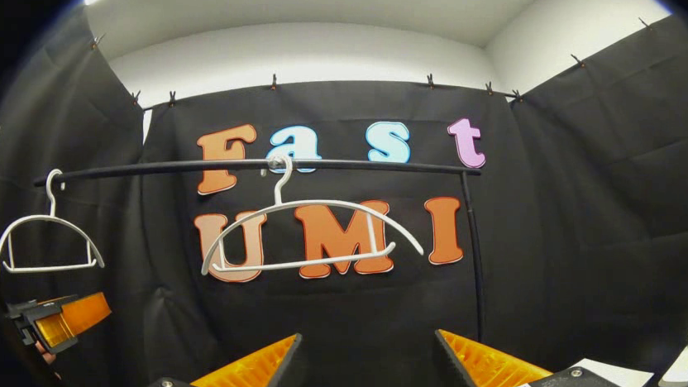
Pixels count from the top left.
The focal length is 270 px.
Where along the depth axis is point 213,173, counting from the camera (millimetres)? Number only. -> 1110
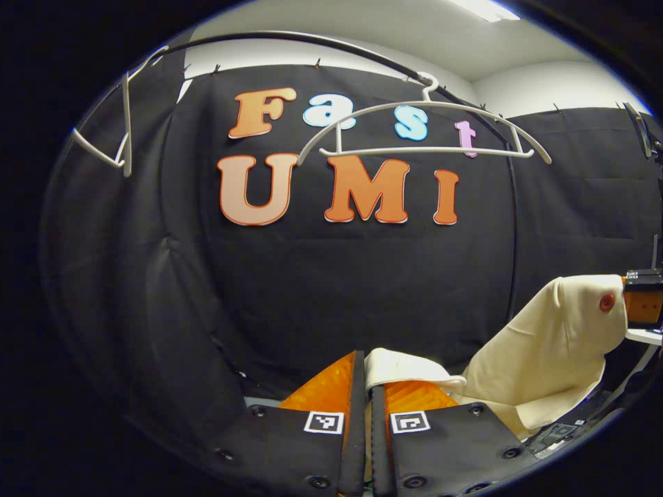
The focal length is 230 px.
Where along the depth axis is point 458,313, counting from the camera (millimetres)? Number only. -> 937
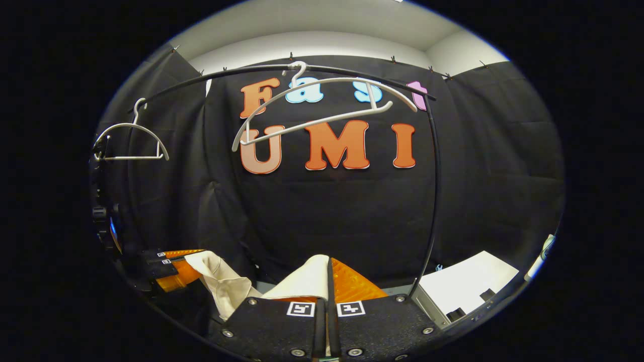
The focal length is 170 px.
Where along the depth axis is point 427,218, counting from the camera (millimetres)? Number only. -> 956
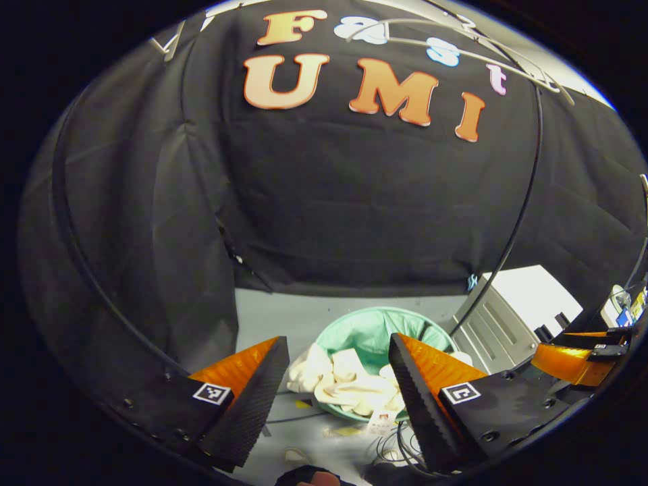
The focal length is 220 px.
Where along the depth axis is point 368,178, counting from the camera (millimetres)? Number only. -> 824
